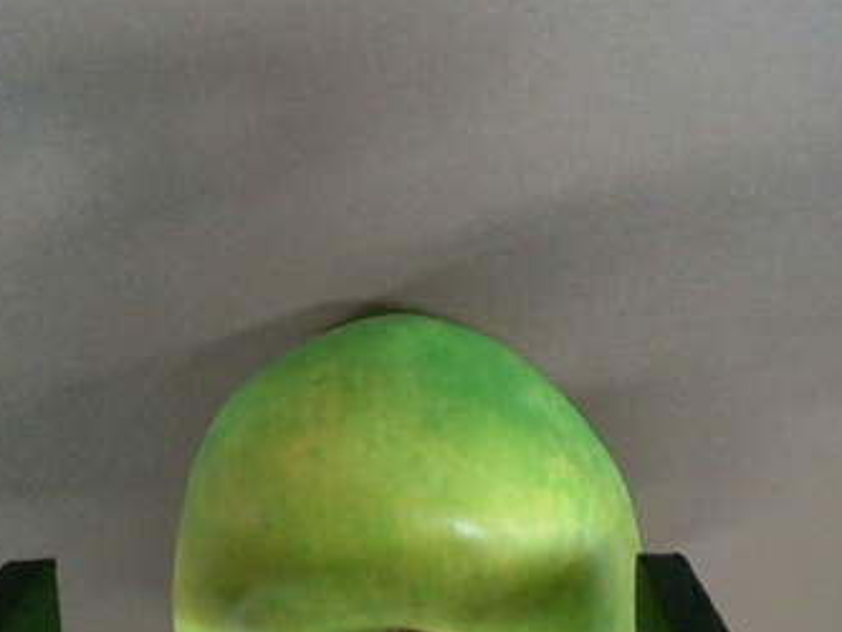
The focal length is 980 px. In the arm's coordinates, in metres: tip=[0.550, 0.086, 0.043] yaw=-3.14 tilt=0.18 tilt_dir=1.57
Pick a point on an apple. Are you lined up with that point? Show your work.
Apple: pixel (403, 557)
Going straight down, the gripper lands at: (348, 574)
Offset right in the image ≈ 0.009 m
Offset up in the image ≈ 0.017 m
Image right, in the arm's axes = (cos(yaw), sin(yaw)) = (cos(-3.14), sin(-3.14)) = (-1.000, -0.002)
Image up, in the arm's axes = (-sin(yaw), cos(yaw)) = (0.002, -1.000)
Move = offset right · image right + offset up · image up = 0.009 · (-1.000, -0.002) + 0.017 · (0.002, -1.000) = (-0.009, -0.017) m
New position = tip + move = (0.550, 0.086) + (-0.009, -0.017) = (0.541, 0.069) m
Distance to move = √((-0.009)² + (-0.017)²) = 0.019 m
Lined up (within 0.02 m)? 0.019 < 0.02, so yes
